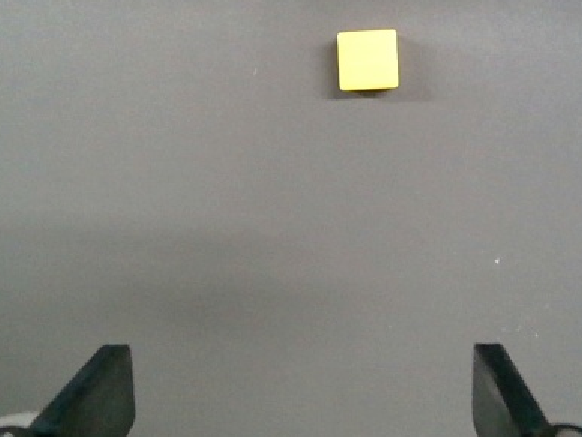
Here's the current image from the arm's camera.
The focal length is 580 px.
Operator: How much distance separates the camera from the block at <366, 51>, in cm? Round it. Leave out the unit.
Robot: 50
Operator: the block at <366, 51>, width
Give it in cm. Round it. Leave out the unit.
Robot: 5
